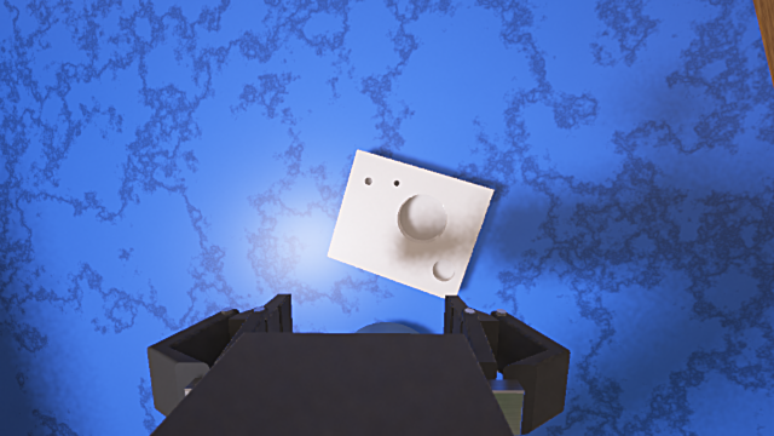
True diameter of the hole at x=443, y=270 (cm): 1.9 cm
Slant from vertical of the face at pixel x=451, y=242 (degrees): 90°
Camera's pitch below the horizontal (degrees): 79°
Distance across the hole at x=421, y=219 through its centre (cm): 4.3 cm
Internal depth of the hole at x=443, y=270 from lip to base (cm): 0.8 cm
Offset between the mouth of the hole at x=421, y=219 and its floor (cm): 1.8 cm
